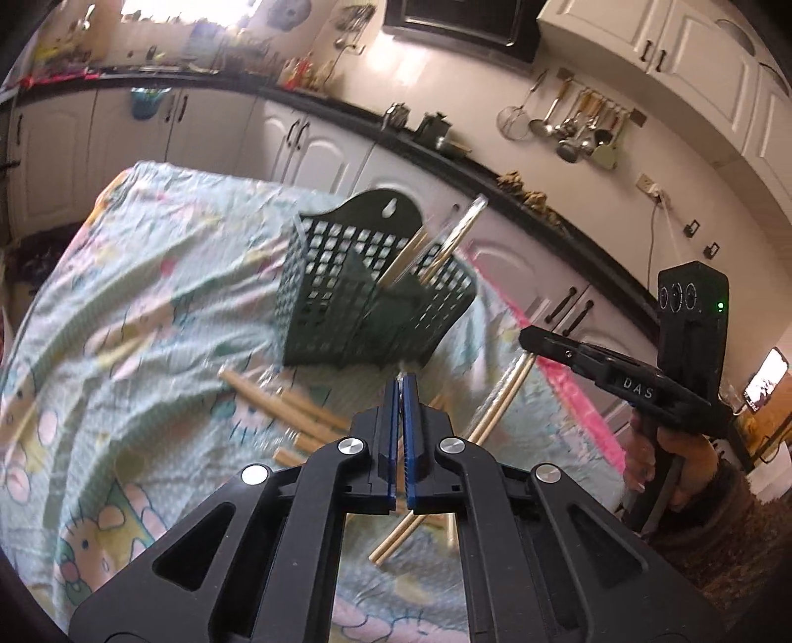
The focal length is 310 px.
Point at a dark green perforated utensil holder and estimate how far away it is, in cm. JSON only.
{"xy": [334, 315], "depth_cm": 24.8}
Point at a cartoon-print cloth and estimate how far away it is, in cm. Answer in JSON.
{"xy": [174, 271], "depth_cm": 27.7}
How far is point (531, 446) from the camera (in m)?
0.321
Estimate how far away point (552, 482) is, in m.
0.061
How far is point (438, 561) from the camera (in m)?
0.178
